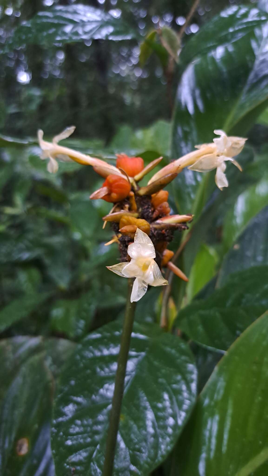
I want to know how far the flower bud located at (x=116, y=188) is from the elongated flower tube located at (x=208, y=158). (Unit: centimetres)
Approx. 3.7 centimetres
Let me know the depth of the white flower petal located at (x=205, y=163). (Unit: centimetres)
Approx. 13.1 centimetres
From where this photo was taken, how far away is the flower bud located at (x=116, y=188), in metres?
Approx. 0.130 metres
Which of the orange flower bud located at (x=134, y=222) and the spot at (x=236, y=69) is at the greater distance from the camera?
The spot at (x=236, y=69)
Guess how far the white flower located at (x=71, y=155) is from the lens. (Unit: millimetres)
Approx. 154 millimetres
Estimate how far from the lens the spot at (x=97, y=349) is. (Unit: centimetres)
Approx. 18.2 centimetres
